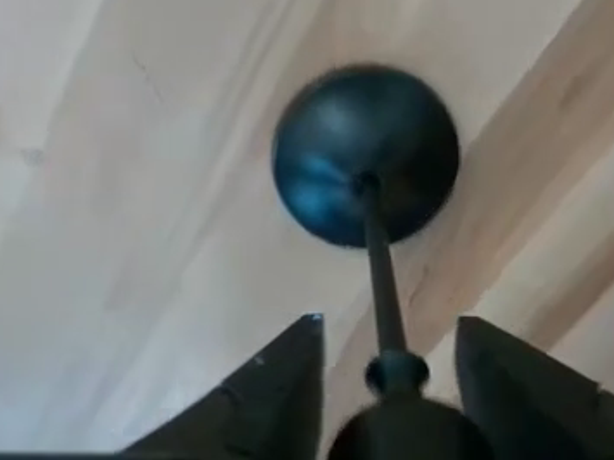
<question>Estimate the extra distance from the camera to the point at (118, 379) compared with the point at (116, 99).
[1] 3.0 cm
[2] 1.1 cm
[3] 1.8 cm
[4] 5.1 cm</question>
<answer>4</answer>
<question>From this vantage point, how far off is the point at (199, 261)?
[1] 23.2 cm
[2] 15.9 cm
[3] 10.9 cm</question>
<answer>1</answer>
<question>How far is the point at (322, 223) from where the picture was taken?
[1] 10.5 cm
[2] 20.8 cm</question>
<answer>2</answer>
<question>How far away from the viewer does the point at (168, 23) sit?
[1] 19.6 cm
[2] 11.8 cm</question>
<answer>1</answer>
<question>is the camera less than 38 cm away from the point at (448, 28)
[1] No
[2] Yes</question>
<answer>2</answer>
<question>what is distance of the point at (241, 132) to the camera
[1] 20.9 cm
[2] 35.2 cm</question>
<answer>1</answer>
